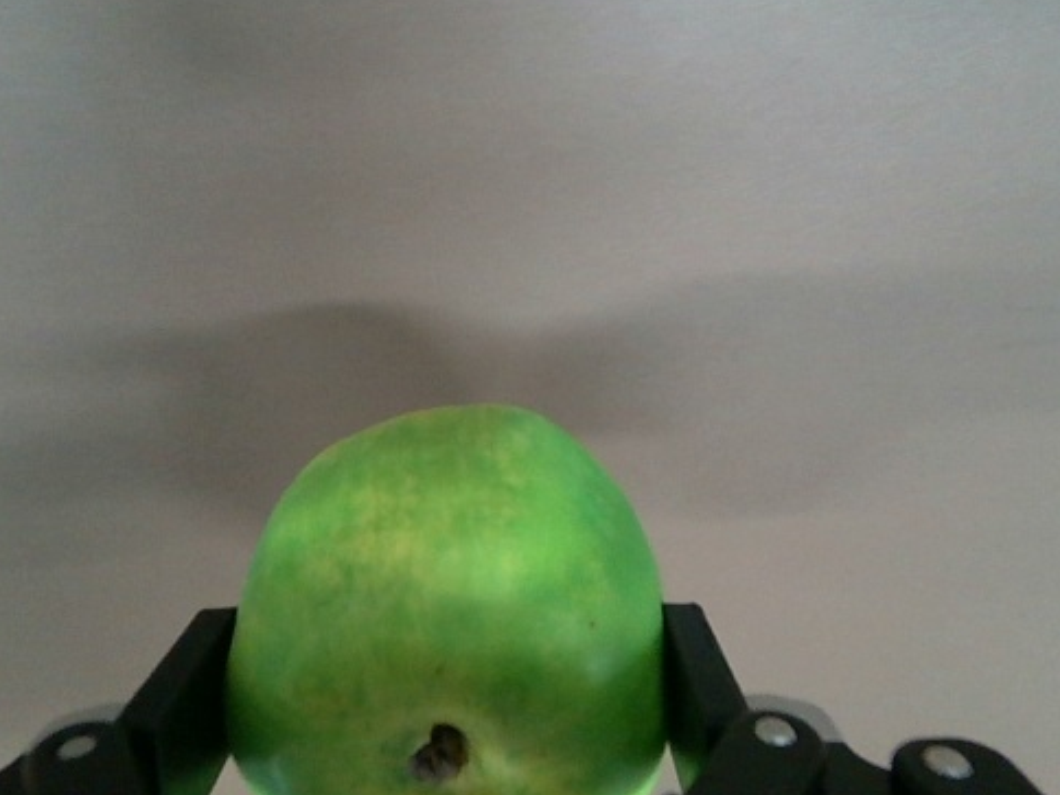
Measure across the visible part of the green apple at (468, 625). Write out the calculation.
True size ≈ 6.9 cm
Opposite edges: (237, 625), (660, 625)
Size in pixels = 660 − 237 = 423 px
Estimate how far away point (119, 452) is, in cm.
24.3
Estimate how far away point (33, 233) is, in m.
0.215
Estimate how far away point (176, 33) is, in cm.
19.6
